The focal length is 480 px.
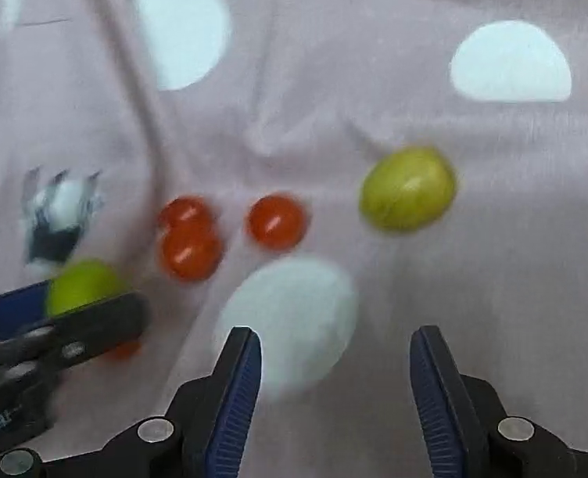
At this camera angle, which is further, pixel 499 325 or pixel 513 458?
pixel 499 325

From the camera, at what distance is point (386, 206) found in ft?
0.694

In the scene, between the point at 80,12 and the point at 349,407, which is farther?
the point at 80,12

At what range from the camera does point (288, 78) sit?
26.2 cm

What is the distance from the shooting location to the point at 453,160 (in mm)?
220

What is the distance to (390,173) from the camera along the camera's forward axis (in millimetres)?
210

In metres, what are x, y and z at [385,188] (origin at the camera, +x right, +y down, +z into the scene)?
(0.041, -0.022, 0.210)

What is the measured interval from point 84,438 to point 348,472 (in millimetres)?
133

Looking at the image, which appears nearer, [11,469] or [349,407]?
[11,469]

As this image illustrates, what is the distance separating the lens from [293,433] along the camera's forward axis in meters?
0.184

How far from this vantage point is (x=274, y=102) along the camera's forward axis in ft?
0.857

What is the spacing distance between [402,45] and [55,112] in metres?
0.223

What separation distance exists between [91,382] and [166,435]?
176 mm

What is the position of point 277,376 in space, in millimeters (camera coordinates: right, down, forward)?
(-8, 60, 204)

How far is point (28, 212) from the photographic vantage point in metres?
0.284

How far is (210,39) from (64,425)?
0.229 m

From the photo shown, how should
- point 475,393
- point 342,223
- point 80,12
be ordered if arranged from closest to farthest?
1. point 475,393
2. point 342,223
3. point 80,12

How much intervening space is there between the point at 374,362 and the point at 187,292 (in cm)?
11.0

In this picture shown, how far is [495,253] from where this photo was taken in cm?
19.4

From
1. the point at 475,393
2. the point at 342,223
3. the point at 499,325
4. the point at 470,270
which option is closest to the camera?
the point at 475,393

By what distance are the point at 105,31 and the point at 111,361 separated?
0.203 m

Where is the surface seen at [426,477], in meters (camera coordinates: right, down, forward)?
(0.045, 0.086, 0.153)

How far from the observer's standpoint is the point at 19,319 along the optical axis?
18.0 centimetres
